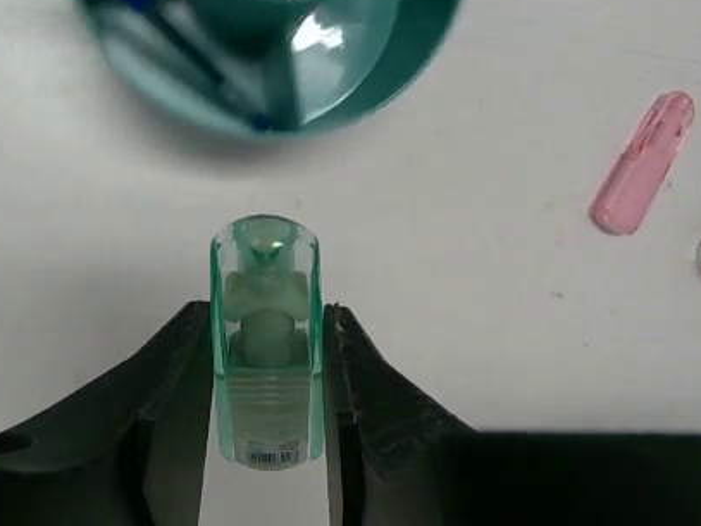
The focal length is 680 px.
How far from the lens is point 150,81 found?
0.859ft

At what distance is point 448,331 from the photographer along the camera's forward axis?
38.1 cm

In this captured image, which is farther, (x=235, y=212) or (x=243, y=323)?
(x=235, y=212)

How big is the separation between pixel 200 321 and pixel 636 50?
342mm

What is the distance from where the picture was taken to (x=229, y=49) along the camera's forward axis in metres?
0.29

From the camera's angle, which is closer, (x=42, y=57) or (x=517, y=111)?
(x=42, y=57)

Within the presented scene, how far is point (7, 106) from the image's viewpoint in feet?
0.98

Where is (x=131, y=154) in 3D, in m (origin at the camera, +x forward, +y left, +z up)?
(0.317, 0.106, 0.052)

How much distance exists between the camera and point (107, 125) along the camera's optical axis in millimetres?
312

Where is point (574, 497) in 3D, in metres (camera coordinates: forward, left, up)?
(0.033, -0.011, -0.011)

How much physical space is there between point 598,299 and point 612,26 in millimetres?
153

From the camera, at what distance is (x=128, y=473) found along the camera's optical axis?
71 millimetres

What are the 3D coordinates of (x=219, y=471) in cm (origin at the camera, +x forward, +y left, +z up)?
(35.7, 7.0, -11.0)

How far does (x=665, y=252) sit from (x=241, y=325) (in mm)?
343

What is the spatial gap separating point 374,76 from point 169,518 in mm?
246

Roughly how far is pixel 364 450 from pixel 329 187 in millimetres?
282

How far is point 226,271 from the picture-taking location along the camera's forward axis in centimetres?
13.9

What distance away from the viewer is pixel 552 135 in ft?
1.24

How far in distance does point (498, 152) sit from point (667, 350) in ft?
0.55

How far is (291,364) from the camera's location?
143 mm

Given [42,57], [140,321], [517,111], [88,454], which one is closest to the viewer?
[88,454]

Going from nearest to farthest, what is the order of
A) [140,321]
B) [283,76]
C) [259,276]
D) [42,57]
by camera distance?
[259,276], [283,76], [42,57], [140,321]

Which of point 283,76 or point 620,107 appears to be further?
point 620,107
